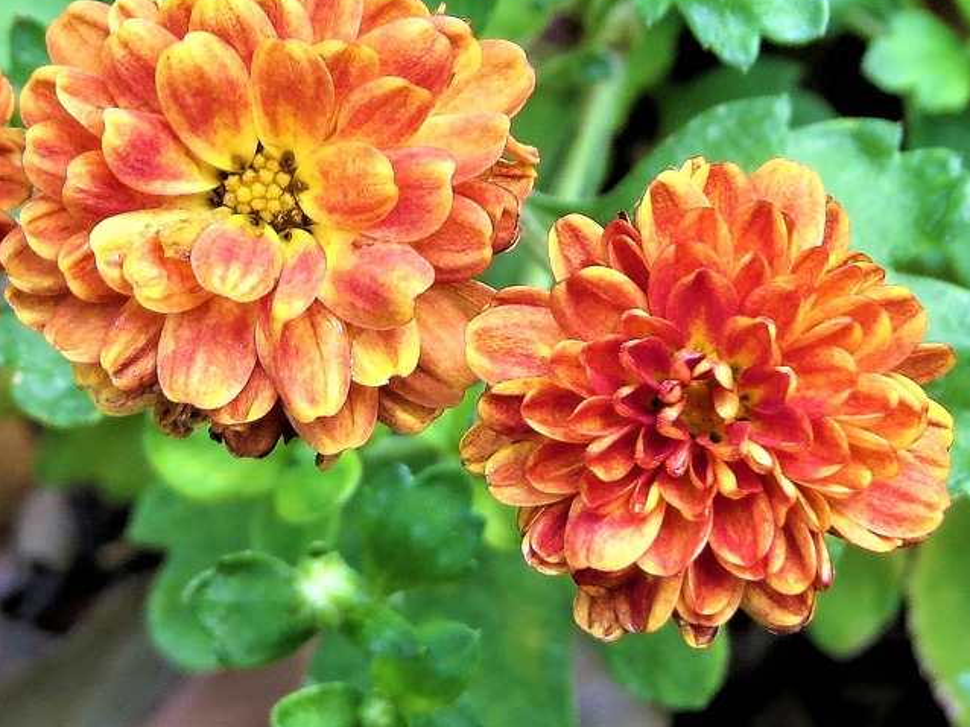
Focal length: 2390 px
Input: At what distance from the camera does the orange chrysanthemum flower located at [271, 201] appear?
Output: Around 7.2 inches.
